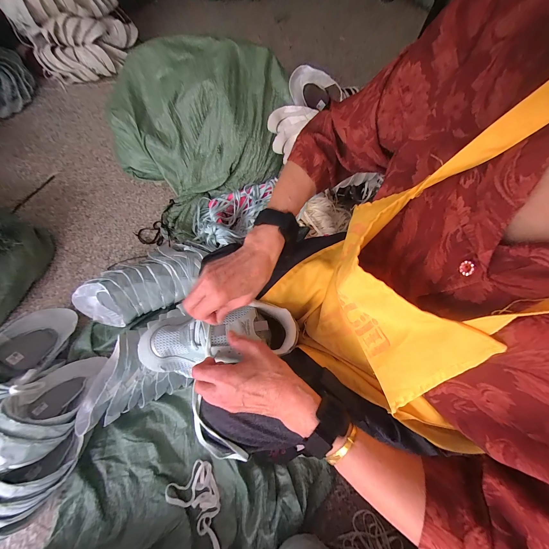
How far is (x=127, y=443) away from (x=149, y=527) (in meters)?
0.19

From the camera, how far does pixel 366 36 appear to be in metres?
1.15

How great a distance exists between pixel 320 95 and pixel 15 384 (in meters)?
1.18

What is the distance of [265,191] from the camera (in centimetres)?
82.5

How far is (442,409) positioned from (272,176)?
2.671 feet

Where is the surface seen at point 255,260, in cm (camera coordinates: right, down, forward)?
(-2.6, -1.9, 31.4)

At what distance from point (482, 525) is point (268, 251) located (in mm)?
322

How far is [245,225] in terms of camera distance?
2.717 feet

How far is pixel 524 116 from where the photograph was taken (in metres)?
0.14

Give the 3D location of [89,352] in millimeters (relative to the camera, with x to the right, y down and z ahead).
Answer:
(-573, 242, 720)

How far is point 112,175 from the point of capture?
97.0cm

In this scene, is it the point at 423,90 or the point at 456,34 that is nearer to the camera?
the point at 456,34

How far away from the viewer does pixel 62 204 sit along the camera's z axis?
94.0 cm

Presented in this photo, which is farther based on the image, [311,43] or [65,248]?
[311,43]

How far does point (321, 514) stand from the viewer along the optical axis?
618mm

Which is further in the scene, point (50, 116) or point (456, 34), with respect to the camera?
point (50, 116)

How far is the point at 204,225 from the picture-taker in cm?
85.2

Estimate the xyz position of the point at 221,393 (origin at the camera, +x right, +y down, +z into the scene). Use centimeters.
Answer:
(-6.2, 13.9, 27.4)

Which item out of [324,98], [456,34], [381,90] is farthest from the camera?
[324,98]

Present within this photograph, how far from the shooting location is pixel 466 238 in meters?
0.19

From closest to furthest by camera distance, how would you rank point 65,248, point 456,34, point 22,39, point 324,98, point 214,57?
point 456,34, point 214,57, point 324,98, point 65,248, point 22,39

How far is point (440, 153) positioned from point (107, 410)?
823 millimetres

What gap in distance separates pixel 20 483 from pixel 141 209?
32.45 inches
